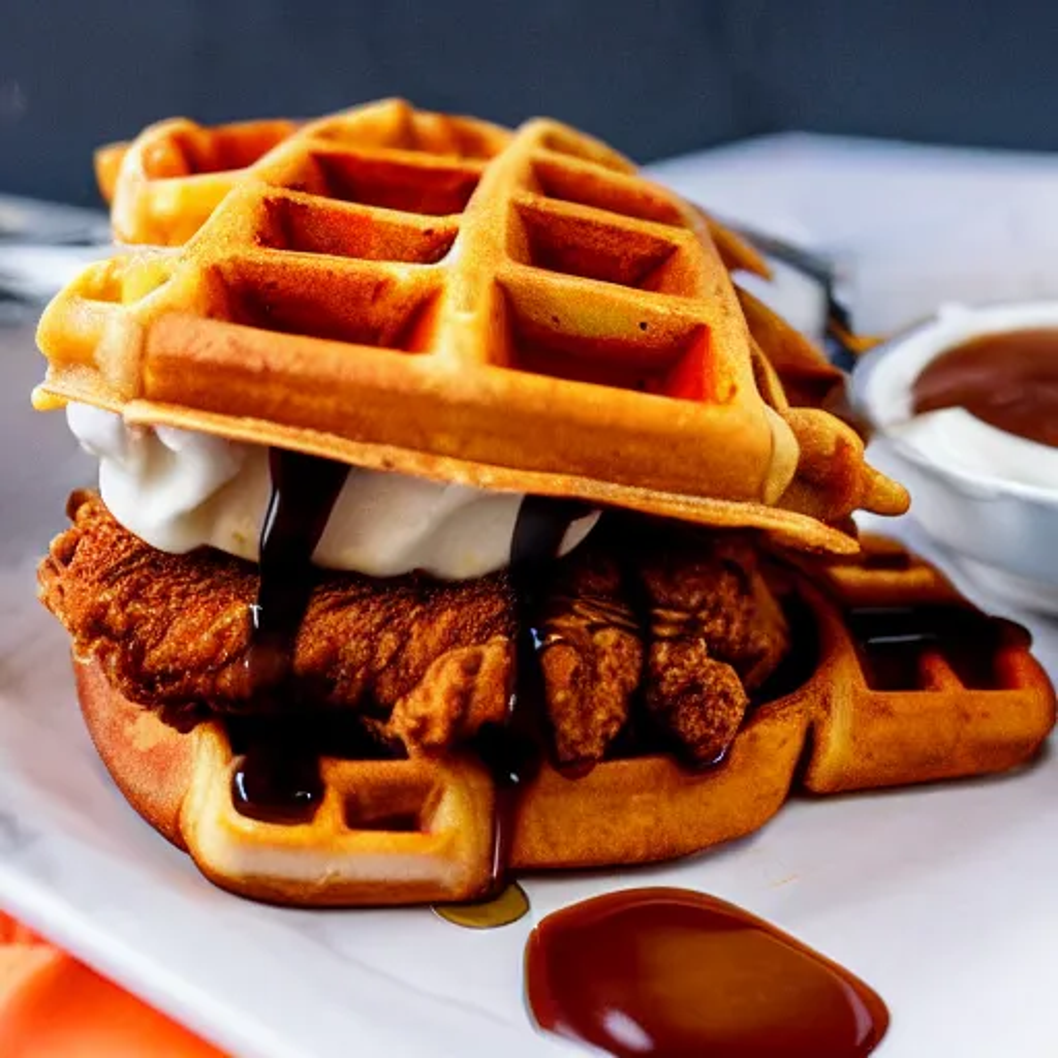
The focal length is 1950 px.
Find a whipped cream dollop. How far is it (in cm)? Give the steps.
Position in the image: (240, 490)
Opposite edges: (79, 441), (567, 552)
Size in pixels = √((567 − 79)² + (552 − 441)²) = 500 px
Actual size ≈ 7.4 cm
Distance from the camera = focal length × actual size / size in pixels = 1950 × 7.4 / 500 = 28.9 cm
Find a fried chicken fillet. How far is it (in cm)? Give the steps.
Position in the image: (434, 635)
Opposite edges: (44, 598), (782, 654)
Size in pixels = √((782 − 44)² + (654 − 598)²) = 740 px
Actual size ≈ 10.9 cm
Distance from the camera = focal length × actual size / size in pixels = 1950 × 10.9 / 740 = 28.7 cm
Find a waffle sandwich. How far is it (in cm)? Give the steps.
Position in the image: (474, 523)
Opposite edges: (44, 325), (1011, 763)
Size in pixels = √((1011 − 44)² + (763 − 325)²) = 1062 px
Actual size ≈ 15.8 cm
Distance from the camera = focal length × actual size / size in pixels = 1950 × 15.8 / 1062 = 29.0 cm
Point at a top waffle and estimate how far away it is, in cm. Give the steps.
Position in the image: (447, 319)
Opposite edges: (118, 232), (899, 492)
Size in pixels = √((899 − 118)² + (492 − 232)²) = 823 px
Actual size ≈ 12.2 cm
Distance from the camera = focal length × actual size / size in pixels = 1950 × 12.2 / 823 = 28.9 cm
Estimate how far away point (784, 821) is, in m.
0.311
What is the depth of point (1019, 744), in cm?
32.0
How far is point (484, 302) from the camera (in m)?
0.285
